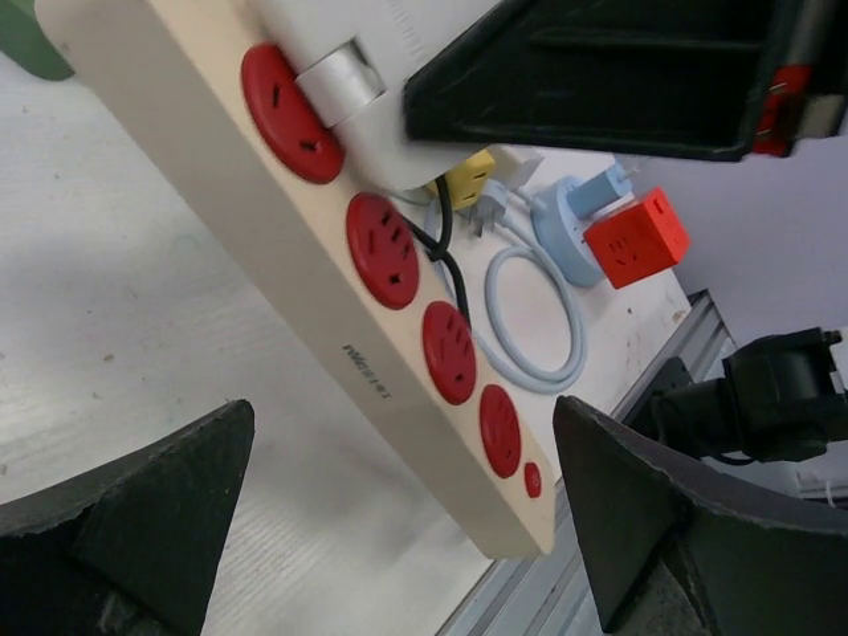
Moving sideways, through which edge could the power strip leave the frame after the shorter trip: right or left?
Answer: left
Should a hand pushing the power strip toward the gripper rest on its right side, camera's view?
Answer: no
